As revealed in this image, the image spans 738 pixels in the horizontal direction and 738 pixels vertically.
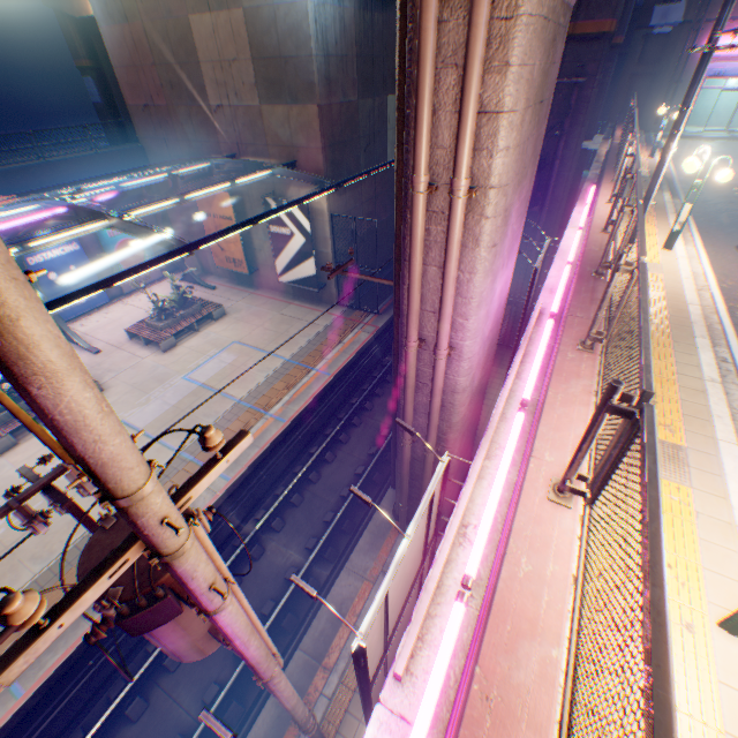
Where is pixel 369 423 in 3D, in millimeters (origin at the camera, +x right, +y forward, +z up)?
(24, 15203, -2257)

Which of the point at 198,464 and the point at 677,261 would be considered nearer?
the point at 677,261

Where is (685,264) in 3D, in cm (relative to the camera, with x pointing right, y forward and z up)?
(792, 923, 261)

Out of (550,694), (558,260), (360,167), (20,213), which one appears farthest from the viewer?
(360,167)

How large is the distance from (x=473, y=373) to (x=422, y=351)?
108 centimetres

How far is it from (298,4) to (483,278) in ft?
47.2

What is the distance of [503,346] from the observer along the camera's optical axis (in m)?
17.0

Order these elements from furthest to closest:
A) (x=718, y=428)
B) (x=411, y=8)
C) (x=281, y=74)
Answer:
(x=281, y=74), (x=718, y=428), (x=411, y=8)

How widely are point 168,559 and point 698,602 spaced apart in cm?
460

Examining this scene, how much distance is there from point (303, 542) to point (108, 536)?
9.34 metres

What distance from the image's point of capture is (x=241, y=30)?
14.5 m

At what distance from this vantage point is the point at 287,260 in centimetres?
1898

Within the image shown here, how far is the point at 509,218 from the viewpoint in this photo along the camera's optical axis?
5.59m

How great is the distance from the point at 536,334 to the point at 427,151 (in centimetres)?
371

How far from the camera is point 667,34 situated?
80.1ft

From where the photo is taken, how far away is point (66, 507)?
4387 mm

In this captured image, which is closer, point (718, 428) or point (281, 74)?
point (718, 428)

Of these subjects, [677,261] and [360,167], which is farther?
[360,167]

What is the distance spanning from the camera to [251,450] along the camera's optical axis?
41.9 ft

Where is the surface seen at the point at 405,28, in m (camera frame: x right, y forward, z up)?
(0.48, 4.84, 4.47)

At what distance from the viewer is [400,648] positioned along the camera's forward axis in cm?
308

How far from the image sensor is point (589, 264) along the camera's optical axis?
7.03m

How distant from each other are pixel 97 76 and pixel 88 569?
35365mm
